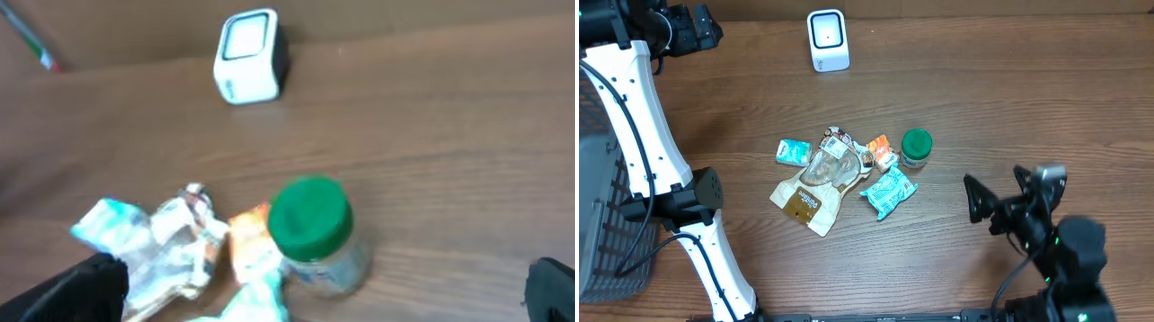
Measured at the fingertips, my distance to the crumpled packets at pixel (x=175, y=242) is 0.344m.
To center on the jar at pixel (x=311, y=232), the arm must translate left.
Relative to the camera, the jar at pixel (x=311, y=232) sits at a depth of 0.292m.
